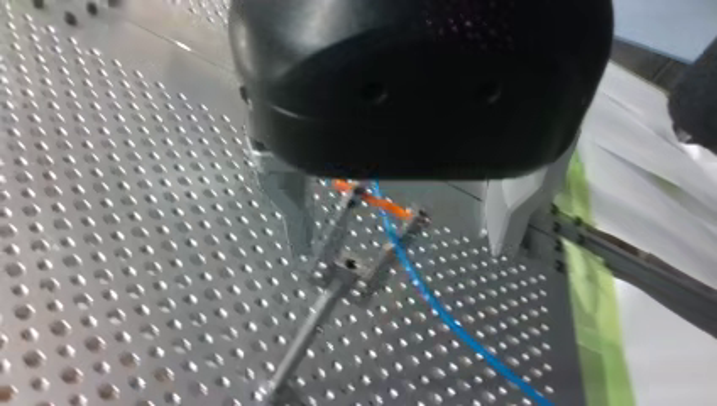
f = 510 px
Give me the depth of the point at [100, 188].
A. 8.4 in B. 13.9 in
B

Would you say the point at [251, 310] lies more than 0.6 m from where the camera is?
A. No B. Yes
A

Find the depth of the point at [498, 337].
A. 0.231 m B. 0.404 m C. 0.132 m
B

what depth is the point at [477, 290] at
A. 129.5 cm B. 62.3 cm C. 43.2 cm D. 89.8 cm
C

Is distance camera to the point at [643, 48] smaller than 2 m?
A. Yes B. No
A

